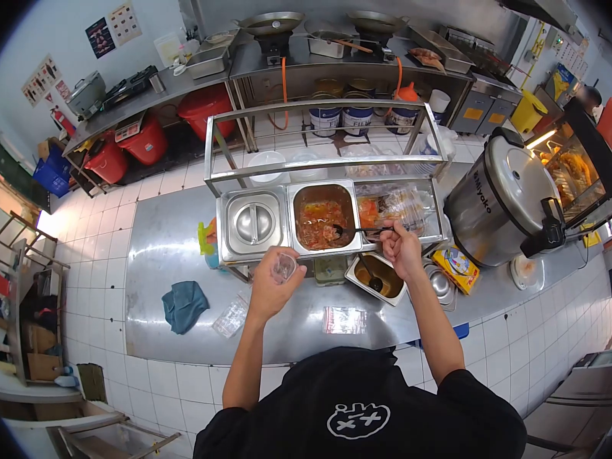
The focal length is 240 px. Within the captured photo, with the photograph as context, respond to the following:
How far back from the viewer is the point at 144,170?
6.679ft

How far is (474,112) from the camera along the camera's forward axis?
171.3 centimetres

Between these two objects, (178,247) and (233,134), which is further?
(233,134)

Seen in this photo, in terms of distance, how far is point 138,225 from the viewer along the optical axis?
33.47 inches

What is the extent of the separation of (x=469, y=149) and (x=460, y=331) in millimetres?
2200

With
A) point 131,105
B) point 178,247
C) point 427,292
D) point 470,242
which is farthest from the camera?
point 131,105

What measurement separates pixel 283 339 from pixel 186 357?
0.353m

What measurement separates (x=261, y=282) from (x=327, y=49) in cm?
165.6

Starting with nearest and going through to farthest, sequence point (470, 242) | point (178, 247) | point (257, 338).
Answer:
1. point (257, 338)
2. point (470, 242)
3. point (178, 247)

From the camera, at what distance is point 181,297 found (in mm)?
687

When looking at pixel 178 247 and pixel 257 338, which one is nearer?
pixel 257 338

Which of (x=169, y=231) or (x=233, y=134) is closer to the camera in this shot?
(x=169, y=231)

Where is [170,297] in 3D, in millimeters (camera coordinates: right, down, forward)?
(-495, 242, 722)

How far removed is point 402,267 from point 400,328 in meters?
1.281

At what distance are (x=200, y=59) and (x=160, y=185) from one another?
1.332 metres

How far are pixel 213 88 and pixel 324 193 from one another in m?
1.584

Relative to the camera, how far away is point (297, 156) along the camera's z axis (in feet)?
2.641

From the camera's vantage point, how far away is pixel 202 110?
5.644ft

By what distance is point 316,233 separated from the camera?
0.616 metres

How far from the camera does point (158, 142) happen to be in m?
1.912

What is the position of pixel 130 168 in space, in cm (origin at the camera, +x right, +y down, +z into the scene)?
(-188.7, -66.5, 194.0)

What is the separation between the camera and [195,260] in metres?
0.789

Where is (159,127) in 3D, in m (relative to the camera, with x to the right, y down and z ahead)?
(-1.489, -1.041, 1.885)
